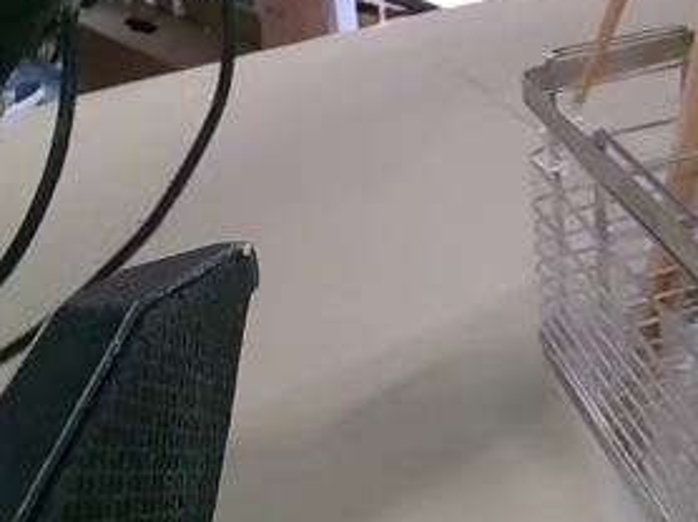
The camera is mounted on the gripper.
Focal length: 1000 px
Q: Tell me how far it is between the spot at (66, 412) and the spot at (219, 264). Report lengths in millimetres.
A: around 29 millimetres
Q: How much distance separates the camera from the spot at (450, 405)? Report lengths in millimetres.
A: around 411 millimetres
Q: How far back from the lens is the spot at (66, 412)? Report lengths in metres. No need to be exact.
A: around 0.07 metres
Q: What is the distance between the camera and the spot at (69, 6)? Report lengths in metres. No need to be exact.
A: around 0.30 metres
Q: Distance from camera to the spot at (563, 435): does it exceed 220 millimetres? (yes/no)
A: yes
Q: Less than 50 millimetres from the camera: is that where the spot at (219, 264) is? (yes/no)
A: no
